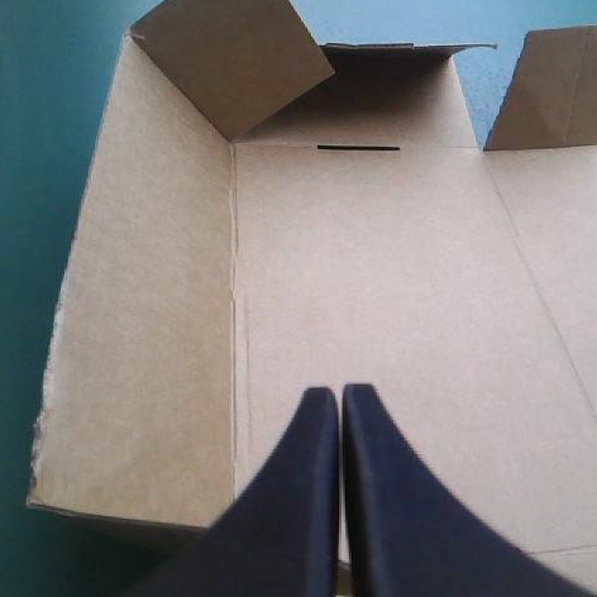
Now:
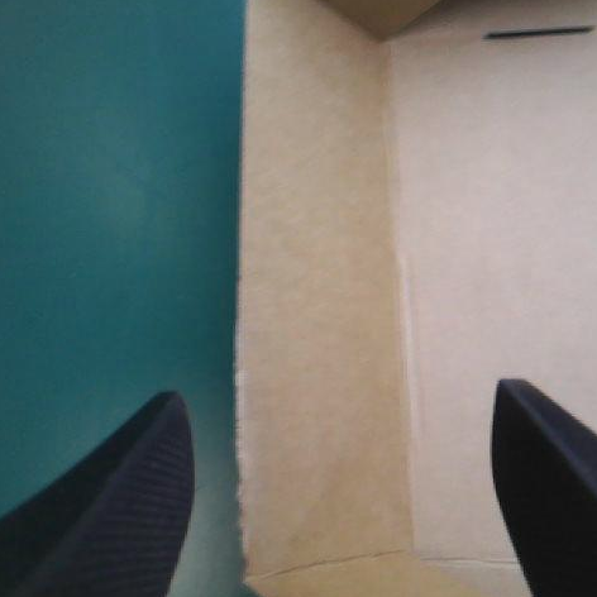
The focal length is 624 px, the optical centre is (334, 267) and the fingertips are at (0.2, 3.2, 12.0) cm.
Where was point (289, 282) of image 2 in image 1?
[124, 264]
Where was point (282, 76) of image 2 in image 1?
[141, 119]
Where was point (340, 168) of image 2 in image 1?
[186, 205]
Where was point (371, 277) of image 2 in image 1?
[207, 299]
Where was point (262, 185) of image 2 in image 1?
[109, 181]
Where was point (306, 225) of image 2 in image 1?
[148, 229]
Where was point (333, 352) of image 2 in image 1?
[162, 339]
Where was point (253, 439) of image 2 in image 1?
[64, 376]
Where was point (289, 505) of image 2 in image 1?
[95, 452]
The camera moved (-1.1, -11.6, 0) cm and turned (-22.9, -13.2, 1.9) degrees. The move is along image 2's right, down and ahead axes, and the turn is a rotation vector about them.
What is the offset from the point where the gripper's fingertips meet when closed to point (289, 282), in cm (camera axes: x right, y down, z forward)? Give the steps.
Same point in image 1: (124, 264)
Lens distortion: small
With the camera's turn undone = (124, 264) rotated by (22.9, 13.2, -1.9) degrees = (262, 11)
Shift in y = 11 - 282 = -271 px
Pixels from centre = 11 - 267 = -256 px
Depth = (focal length × move down - pixels from centre × move ahead) / shift = (624 × (-11.6) - (-256) × 0) / (-271) = (-7238.4 - 0) / (-271) = -7238.4 / (-271) = 26.7 cm
Right of the camera = (x - centre x) × depth / focal length = (289 - 334) × 26.7 / 624 = -1.9 cm
Down from the camera = (y - centre y) × depth / focal length = (282 - 267) × 26.7 / 624 = 0.6 cm
From the fingertips = (right, down, depth) - fingertips = (-1.9, 0.6, 26.7) - (0.2, 3.2, 12.0) = (-2.1, -2.6, 14.7) cm
Would the fingertips close on that exact spot? no
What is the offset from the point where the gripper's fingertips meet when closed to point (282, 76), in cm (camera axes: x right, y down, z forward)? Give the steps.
Same point in image 1: (141, 119)
Lens distortion: small
With the camera's turn undone = (141, 119) rotated by (22.9, 13.2, -1.9) degrees = (260, -169)
Shift in y = -169 - 76 = -245 px
Pixels from centre = -169 - 267 = -436 px
Depth = (focal length × move down - pixels from centre × move ahead) / shift = (624 × (-11.6) - (-436) × 0) / (-245) = (-7238.4 - 0) / (-245) = -7238.4 / (-245) = 29.5 cm
Right of the camera = (x - centre x) × depth / focal length = (282 - 334) × 29.5 / 624 = -2.5 cm
Down from the camera = (y - centre y) × depth / focal length = (76 - 267) × 29.5 / 624 = -9.0 cm
From the fingertips = (right, down, depth) - fingertips = (-2.5, -9.0, 29.5) - (0.2, 3.2, 12.0) = (-2.7, -12.2, 17.5) cm
Would the fingertips close on that exact spot? no
